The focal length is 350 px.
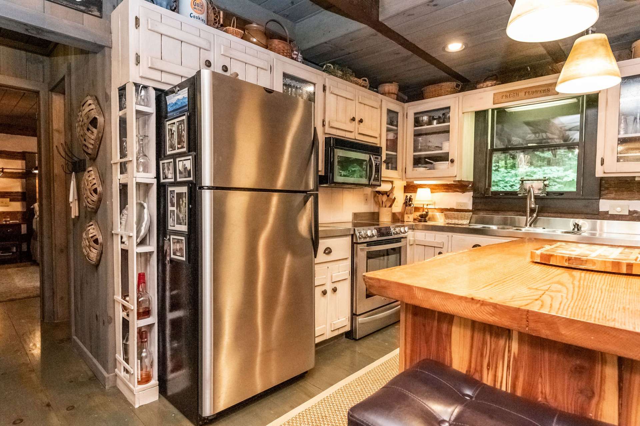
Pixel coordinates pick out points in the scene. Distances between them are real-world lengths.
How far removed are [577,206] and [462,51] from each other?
1.71 meters

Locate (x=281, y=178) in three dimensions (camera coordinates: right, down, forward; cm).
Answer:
(-22, -20, 200)

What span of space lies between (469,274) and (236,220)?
3.75ft

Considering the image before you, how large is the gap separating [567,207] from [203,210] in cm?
315

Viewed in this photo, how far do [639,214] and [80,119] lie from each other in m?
4.20

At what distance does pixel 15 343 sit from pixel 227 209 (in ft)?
7.78

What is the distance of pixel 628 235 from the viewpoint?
2.73 meters

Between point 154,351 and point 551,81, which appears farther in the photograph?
point 551,81

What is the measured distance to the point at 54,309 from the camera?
10.5ft

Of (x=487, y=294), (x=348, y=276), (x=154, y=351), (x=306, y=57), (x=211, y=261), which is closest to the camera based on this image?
(x=487, y=294)

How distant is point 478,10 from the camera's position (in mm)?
2359

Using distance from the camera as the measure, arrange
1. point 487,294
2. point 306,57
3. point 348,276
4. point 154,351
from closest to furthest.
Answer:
point 487,294
point 154,351
point 348,276
point 306,57

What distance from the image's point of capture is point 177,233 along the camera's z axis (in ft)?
6.07

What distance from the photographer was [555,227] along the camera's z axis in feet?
10.3

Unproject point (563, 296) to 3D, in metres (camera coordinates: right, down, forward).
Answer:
(0.61, 0.21, 0.87)

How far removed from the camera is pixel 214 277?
5.64 feet

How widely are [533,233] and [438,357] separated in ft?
7.20

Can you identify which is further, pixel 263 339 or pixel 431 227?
pixel 431 227

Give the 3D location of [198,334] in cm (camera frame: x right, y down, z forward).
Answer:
(-61, 60, 173)

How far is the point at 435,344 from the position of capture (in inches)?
47.1

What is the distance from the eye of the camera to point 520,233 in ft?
9.50

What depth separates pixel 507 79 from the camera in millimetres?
3564

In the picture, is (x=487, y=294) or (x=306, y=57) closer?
(x=487, y=294)
